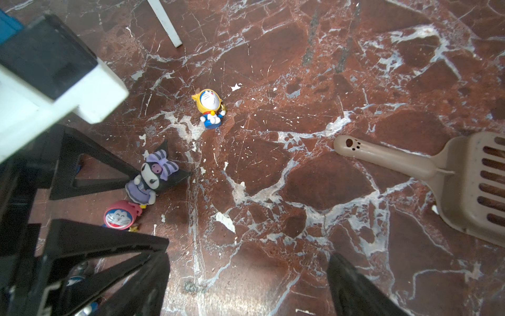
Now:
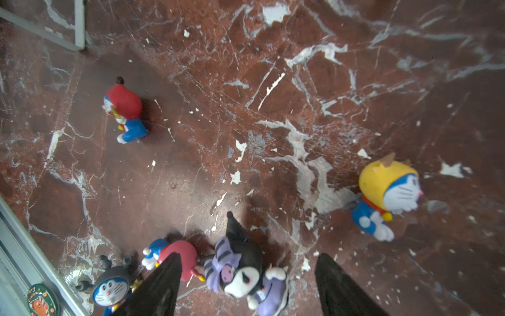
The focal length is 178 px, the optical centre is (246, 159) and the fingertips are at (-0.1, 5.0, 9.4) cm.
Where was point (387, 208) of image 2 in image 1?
[205, 107]
